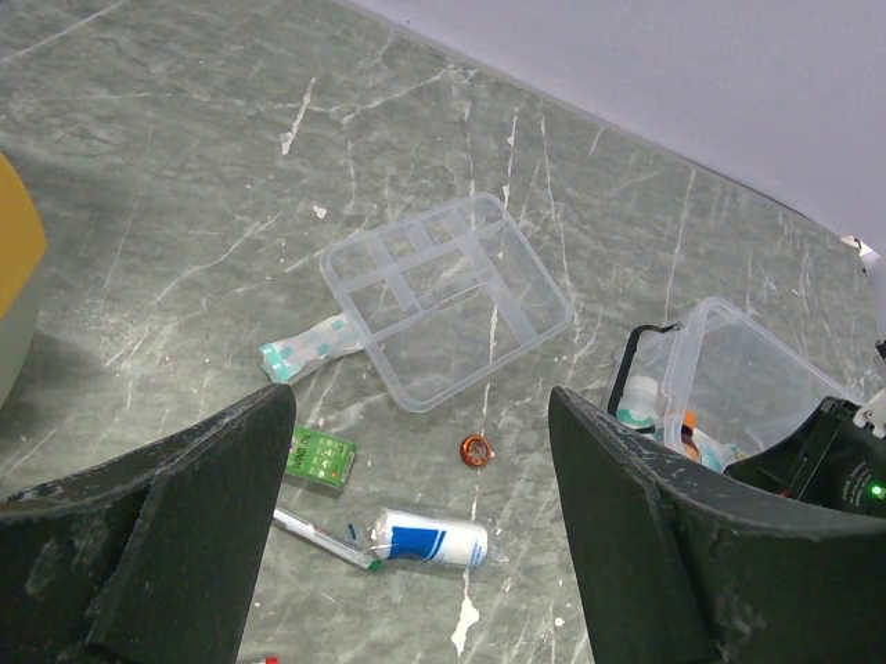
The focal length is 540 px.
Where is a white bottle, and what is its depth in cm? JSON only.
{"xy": [638, 407], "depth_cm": 48.6}
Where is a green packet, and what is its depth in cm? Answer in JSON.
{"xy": [321, 457], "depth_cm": 38.4}
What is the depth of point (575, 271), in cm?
57.5
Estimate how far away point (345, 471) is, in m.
0.394
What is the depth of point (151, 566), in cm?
7.8
